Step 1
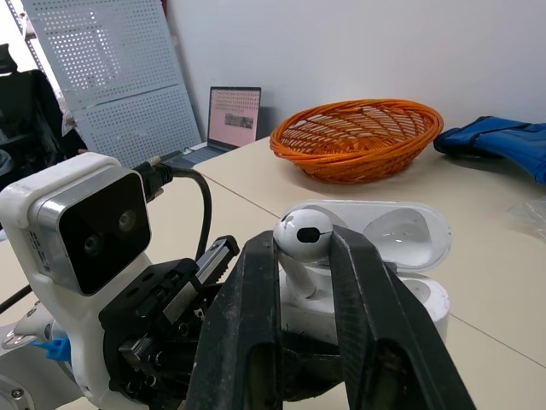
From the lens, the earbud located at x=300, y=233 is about 0.096 m away.
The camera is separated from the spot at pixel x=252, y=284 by 0.070 m.
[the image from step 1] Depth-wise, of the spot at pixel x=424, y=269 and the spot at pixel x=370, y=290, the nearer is the spot at pixel x=370, y=290.
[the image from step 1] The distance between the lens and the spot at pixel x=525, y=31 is 0.539 m.
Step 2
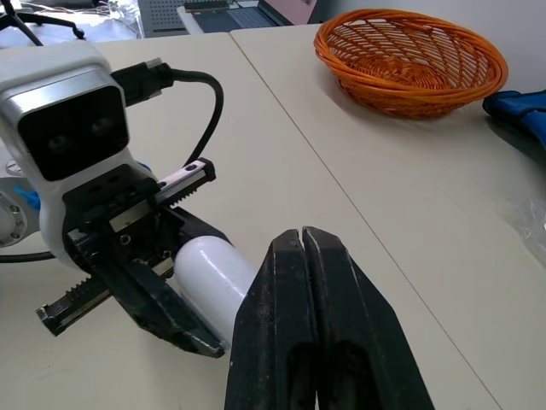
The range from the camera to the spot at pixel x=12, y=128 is 0.123 m.
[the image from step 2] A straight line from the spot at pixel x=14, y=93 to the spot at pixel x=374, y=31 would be 0.682 m long.
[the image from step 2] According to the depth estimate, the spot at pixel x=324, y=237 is 0.086 m from the camera.
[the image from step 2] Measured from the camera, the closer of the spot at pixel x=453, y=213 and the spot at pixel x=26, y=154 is the spot at pixel x=26, y=154.
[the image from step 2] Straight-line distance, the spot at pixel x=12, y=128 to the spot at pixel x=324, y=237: 0.124 m.
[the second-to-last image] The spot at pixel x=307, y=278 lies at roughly 0.106 m from the camera.
